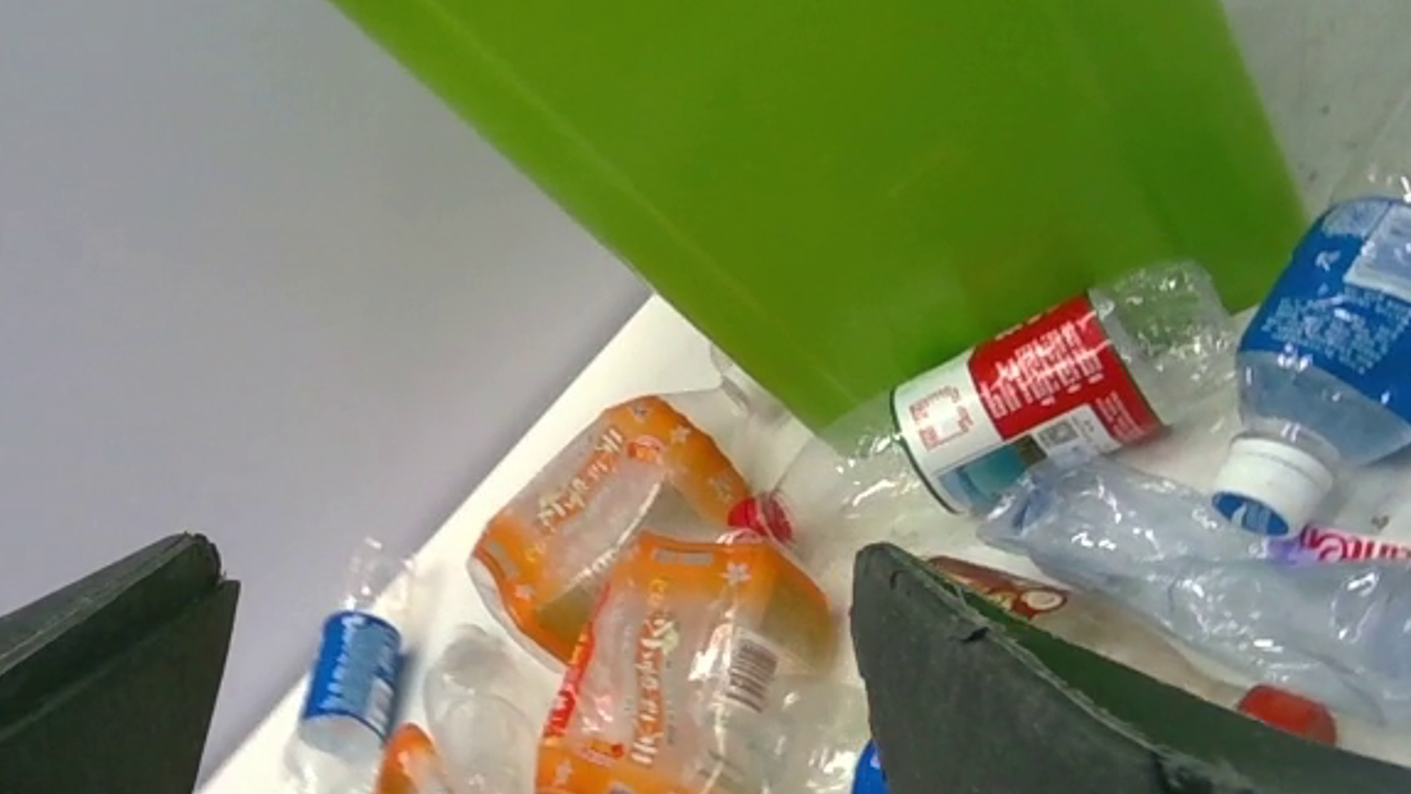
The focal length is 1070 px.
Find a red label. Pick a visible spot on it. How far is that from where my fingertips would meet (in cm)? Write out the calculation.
Where the fingertips would meet: pixel (532, 559), depth ≈ 14.9 cm
Red label: pixel (1048, 369), depth ≈ 41.7 cm
Forward = object depth − fingertip depth = 41.7 − 14.9 = 26.8 cm
Right of the fingertips ≈ 19.4 cm
Down from the fingertips ≈ -4.4 cm
Distance = √(forward² + right² + down²) = √(26.8² + 19.4² + (-4.4)²) = 33.4 cm
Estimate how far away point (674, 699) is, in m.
0.466
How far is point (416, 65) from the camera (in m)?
0.410
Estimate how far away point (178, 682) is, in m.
0.131
